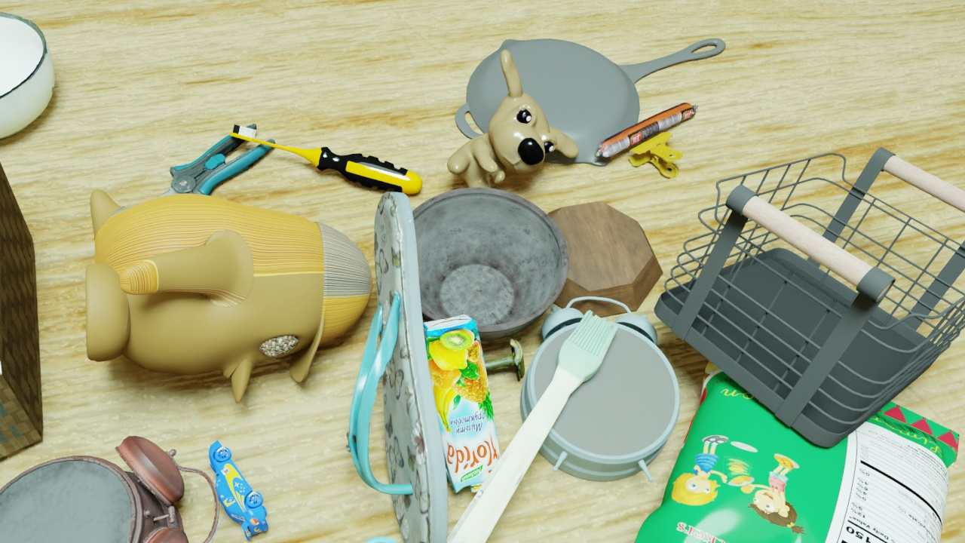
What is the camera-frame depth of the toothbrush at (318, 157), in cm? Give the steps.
Edges: (234, 126), (420, 189)
Actual span parallel to the image plane ≈ 19.3 cm
Span in the image = √((420 − 234)² + (189 − 126)²) = 196 px
Focal length ≈ 690 px
Depth = focal length × actual span / span in the image = 690 × 19.3 / 196 = 67.9 cm
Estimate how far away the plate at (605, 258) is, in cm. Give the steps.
Edges: (604, 203), (604, 316)
Actual span parallel to the image plane ≈ 10.5 cm
Span in the image = 316 − 203 = 113 px
Depth = focal length × actual span / span in the image = 690 × 10.5 / 113 = 64.1 cm
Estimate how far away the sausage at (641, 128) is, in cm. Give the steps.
Edges: (595, 154), (695, 105)
Actual span parallel to the image plane ≈ 11.8 cm
Span in the image = √((695 − 595)² + (154 − 105)²) = 111 px
Depth = focal length × actual span / span in the image = 690 × 11.8 / 111 = 73.4 cm
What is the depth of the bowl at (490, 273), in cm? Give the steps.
Edges: (418, 264), (568, 264)
Actual span parallel to the image plane ≈ 12.9 cm
Span in the image = 568 − 418 = 150 px
Depth = focal length × actual span / span in the image = 690 × 12.9 / 150 = 59.3 cm
